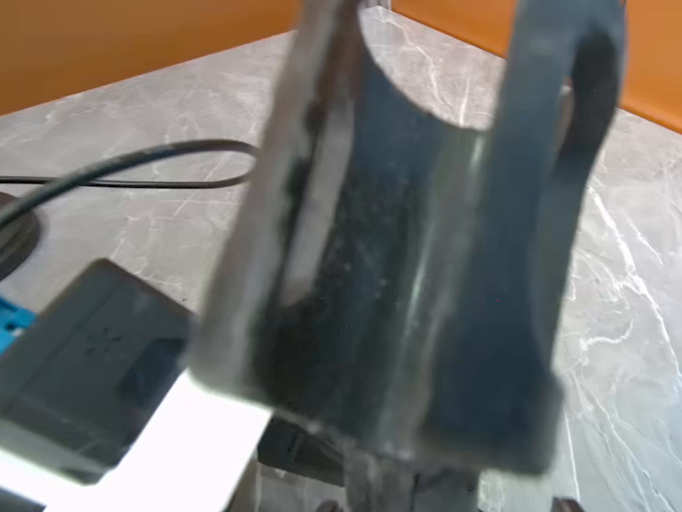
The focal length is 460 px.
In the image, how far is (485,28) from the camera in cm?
59.5

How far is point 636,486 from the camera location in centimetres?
19.6

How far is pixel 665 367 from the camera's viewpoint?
0.233 metres

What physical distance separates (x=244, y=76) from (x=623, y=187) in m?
0.428

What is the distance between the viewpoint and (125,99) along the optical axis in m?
0.560

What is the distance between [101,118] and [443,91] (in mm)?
348

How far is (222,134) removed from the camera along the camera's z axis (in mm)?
483

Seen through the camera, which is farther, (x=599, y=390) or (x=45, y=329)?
(x=599, y=390)

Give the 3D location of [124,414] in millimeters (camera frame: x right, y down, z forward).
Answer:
(-36, 26, 92)

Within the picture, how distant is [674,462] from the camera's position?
199mm

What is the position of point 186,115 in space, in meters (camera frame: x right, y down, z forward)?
(-0.146, -0.132, 0.519)

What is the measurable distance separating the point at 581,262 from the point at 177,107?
432 millimetres

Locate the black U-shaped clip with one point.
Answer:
(425, 215)

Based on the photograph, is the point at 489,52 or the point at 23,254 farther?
the point at 489,52

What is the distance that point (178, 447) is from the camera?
95 millimetres

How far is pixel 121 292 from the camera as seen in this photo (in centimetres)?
10.2

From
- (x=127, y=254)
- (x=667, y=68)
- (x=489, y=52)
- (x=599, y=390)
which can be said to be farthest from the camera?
(x=489, y=52)

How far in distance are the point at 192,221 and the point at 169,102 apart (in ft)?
0.671
